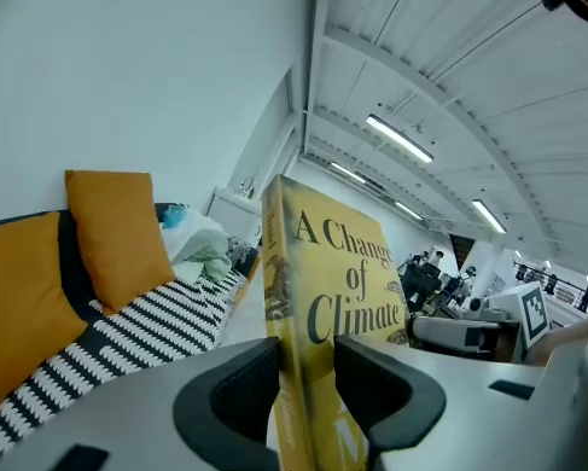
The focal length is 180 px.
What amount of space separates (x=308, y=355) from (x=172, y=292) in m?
0.86

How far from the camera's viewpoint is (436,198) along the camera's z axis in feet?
12.65

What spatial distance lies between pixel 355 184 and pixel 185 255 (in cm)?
473.6

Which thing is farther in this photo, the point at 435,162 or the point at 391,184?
the point at 391,184

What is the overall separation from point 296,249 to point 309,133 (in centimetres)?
491.6

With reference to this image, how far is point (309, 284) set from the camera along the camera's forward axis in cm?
11.0

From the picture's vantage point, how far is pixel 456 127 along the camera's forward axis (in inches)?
65.97

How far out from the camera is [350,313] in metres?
0.11

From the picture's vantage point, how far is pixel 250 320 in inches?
53.52

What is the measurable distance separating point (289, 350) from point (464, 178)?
407.9cm

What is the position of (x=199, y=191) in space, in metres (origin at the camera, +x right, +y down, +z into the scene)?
(-0.746, -0.356, 1.359)

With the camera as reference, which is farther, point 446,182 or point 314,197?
point 446,182

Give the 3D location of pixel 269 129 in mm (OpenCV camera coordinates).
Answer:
(-390, -1670, 2682)

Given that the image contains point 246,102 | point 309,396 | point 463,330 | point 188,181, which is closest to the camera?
point 309,396

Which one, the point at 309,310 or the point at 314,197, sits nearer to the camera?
the point at 309,310

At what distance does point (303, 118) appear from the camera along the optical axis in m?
3.58

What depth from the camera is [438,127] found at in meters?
1.90

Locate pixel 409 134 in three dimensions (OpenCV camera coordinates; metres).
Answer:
(1.848, -1.680, 2.461)

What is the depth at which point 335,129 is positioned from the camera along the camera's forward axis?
3619 mm

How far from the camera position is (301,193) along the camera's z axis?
0.441 feet

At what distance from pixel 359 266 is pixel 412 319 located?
79mm

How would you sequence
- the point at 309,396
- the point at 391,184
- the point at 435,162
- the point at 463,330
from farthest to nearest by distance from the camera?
the point at 391,184, the point at 435,162, the point at 463,330, the point at 309,396

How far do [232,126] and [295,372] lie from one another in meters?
1.67
